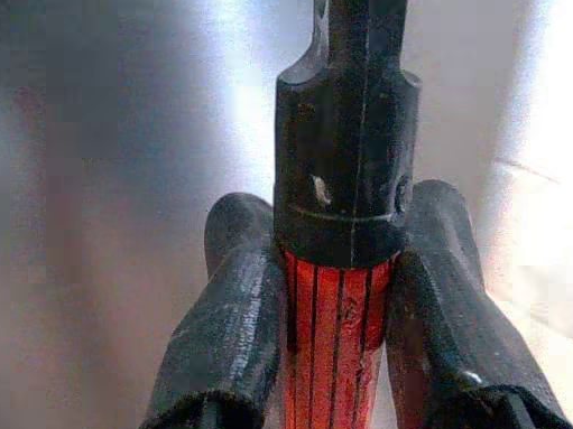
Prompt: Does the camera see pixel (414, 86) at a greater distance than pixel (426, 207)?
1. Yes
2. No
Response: 2

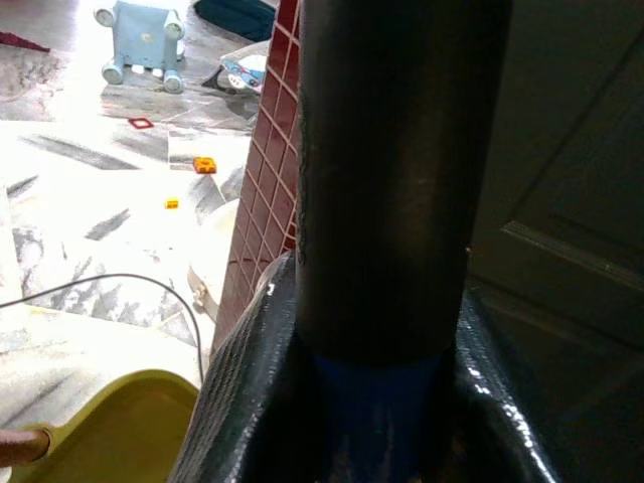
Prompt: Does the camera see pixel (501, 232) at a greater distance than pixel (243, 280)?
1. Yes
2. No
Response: 2

